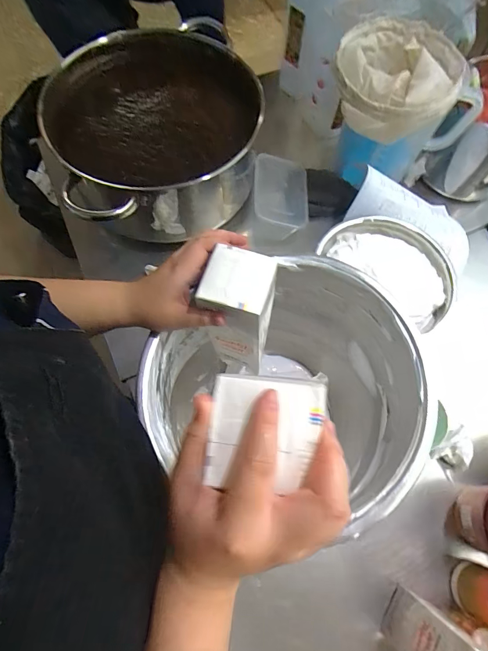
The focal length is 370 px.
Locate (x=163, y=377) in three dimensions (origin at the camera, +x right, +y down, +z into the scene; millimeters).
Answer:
(-107, 69, 486)

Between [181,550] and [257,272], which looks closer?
[181,550]

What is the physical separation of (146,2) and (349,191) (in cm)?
86.6

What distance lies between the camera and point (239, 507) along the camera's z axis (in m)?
0.20

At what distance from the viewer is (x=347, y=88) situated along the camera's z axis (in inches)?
24.81

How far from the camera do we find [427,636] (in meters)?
0.47

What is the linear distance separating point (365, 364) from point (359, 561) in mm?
333

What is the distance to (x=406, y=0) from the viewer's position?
2.233 ft

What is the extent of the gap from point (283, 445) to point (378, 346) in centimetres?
35.9

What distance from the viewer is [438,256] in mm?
703

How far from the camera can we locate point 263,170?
2.619 ft

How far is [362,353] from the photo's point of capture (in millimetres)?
593

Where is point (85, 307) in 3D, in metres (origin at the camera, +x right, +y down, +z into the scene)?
(-0.181, -0.021, 0.416)

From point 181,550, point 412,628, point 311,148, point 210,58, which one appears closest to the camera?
point 181,550

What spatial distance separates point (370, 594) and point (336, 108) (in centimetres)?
95.9

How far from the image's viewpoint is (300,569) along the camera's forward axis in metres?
0.61

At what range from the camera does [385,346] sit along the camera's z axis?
517 millimetres

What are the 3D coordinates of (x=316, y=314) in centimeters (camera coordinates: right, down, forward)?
(12.3, -1.9, 62.0)

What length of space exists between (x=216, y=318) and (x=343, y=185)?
0.60 meters

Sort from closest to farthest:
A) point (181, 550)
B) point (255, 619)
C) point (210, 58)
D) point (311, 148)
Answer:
point (181, 550) → point (255, 619) → point (210, 58) → point (311, 148)

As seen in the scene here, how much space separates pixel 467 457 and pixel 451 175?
62.1cm

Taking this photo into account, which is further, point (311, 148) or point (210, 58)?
point (311, 148)

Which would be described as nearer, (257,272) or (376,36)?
(257,272)
